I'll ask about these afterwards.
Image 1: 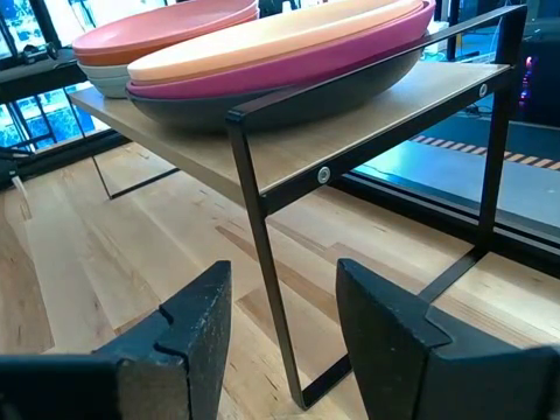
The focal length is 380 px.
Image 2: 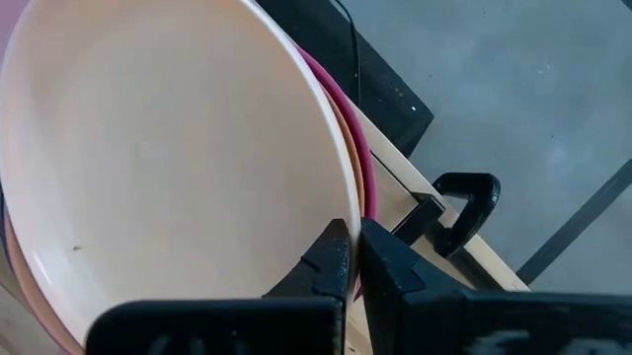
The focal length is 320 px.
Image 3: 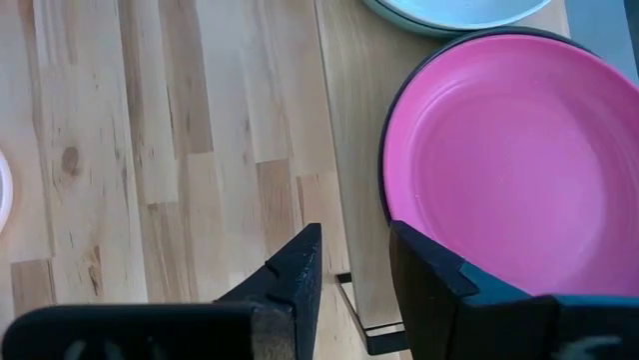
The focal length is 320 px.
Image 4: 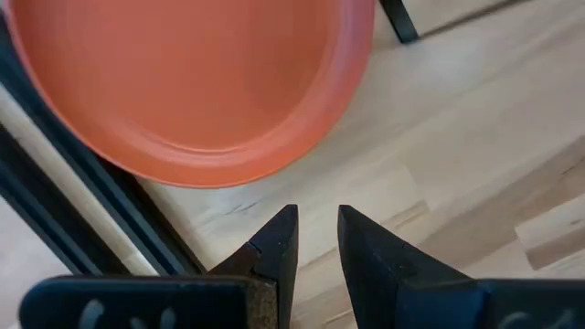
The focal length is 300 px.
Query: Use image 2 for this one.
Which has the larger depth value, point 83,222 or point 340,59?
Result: point 340,59
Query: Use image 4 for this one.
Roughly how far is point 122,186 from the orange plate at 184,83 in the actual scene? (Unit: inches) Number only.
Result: 3.4
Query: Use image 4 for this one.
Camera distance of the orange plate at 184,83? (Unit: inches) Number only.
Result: 7.5
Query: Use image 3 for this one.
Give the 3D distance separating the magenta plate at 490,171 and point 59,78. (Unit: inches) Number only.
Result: 17.5
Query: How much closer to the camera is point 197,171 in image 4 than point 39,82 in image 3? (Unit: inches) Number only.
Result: 6.3
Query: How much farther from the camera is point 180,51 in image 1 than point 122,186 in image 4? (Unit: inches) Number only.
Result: 2.7
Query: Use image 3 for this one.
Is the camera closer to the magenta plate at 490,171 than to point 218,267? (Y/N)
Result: Y
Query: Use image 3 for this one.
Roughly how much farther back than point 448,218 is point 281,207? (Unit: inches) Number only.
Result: 6.0
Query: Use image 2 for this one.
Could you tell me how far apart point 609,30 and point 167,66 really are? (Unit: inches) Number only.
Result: 66.6
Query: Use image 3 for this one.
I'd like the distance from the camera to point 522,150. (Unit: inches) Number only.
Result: 8.9
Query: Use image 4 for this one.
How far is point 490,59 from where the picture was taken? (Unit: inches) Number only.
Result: 7.5
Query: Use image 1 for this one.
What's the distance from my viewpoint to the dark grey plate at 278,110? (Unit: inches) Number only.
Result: 6.5
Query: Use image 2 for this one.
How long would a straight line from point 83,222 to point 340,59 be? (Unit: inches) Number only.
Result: 25.5
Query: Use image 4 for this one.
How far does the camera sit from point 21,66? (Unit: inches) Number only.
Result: 7.3
